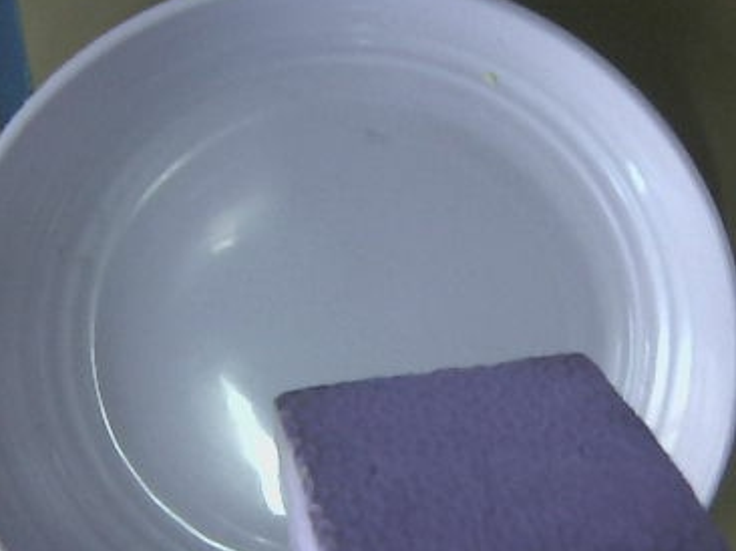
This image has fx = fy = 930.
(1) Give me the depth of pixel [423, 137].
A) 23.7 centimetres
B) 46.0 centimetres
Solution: A
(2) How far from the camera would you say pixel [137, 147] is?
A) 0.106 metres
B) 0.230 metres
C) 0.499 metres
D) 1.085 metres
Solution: B
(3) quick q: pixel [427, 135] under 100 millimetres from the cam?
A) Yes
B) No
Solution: B
